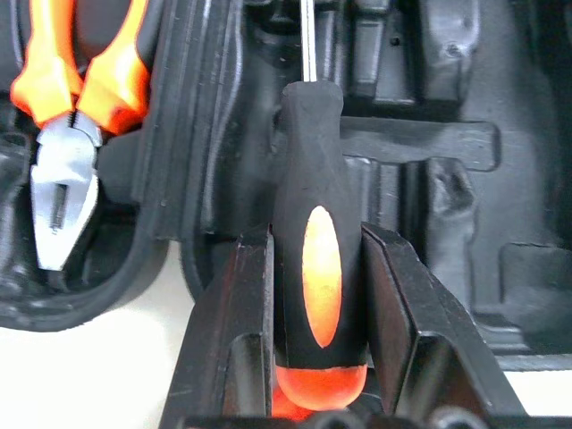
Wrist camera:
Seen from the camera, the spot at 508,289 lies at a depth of 4.7 in.
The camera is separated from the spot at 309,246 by 3.0 in.
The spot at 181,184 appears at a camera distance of 4.1 in.
